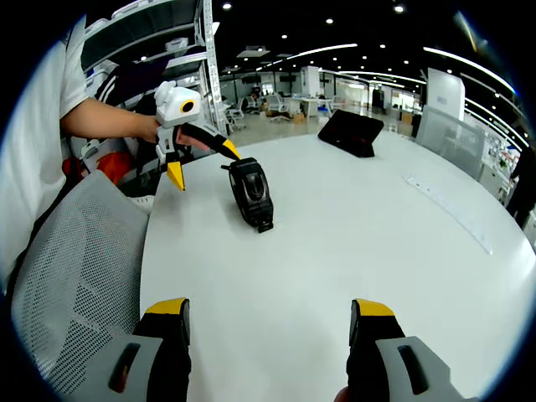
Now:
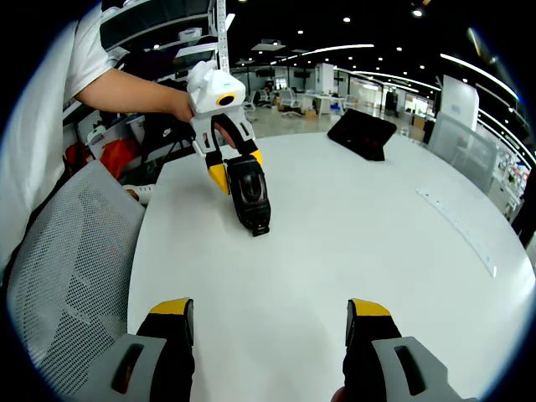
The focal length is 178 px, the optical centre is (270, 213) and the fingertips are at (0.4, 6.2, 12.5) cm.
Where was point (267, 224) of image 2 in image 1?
[271, 221]
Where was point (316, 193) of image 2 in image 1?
[312, 191]
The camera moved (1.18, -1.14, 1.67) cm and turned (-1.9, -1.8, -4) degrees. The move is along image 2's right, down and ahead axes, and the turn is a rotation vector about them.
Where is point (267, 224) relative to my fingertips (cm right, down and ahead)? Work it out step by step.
Same point in image 1: (271, 221)
Lens distortion: small
Without the rotation = (271, 221) rotated by (1.9, 1.8, 4) degrees = (276, 215)
Disparity in x = 276 - 267 = 9 px, too small to triangulate
Depth by eye ≈ 23.5 cm
Right of the camera = (x - centre x) * depth / focal length = (267 - 270) * 23.5 / 178 = -0.4 cm
Down from the camera = (y - centre y) * depth / focal length = (224 - 213) * 23.5 / 178 = 1.5 cm
From the fingertips = (right, down, depth) - fingertips = (-0.4, 1.5, 23.5) - (0.4, 6.2, 12.5) = (-0.8, -4.7, 11.0) cm
Would the fingertips close on that exact spot? no
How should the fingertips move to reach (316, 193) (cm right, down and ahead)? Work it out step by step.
Same point in image 1: (312, 191)
Lens distortion: small
Without the rotation = (312, 191) rotated by (1.9, 1.8, 4) degrees = (320, 188)
Disparity in y = 188 - 193 = -5 px, too small to triangulate
Depth by eye ≈ 30.7 cm
Right of the camera ≈ 8.3 cm
Down from the camera ≈ -3.5 cm
From the fingertips = (right, down, depth) - fingertips = (8.3, -3.5, 30.7) - (0.4, 6.2, 12.5) = (7.9, -9.7, 18.2) cm
Would the fingertips close on that exact spot? no
